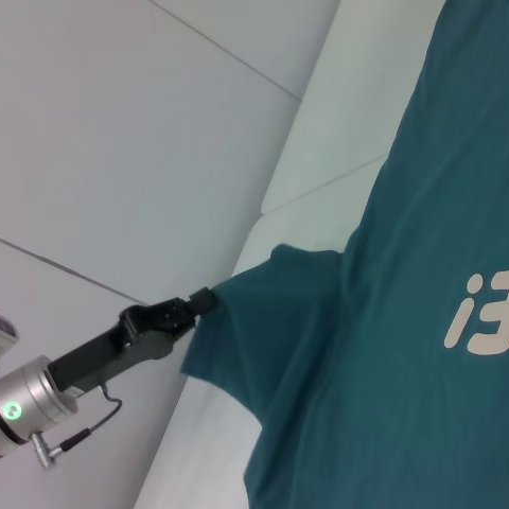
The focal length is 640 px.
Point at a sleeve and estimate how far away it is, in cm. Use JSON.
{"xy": [266, 329], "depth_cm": 56.4}
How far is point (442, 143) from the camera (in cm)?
53.9
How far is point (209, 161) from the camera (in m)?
0.914
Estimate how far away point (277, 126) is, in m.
0.972
